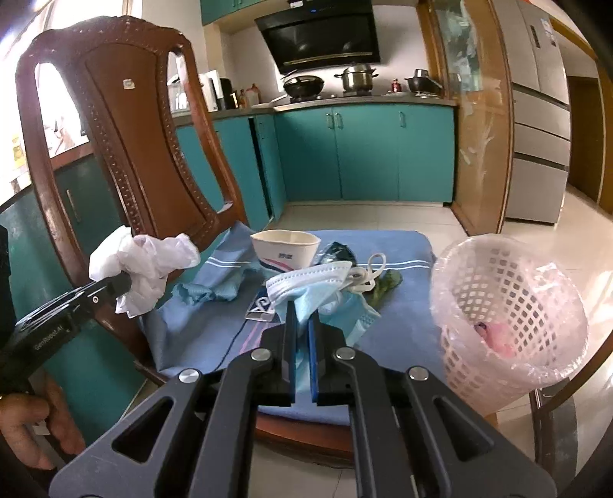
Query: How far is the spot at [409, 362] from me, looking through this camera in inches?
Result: 8.7
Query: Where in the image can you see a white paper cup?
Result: [285, 249]
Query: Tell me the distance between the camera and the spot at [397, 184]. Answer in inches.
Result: 61.0
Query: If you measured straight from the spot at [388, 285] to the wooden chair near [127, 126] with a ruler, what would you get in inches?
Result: 19.2
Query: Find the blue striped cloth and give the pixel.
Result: [402, 261]
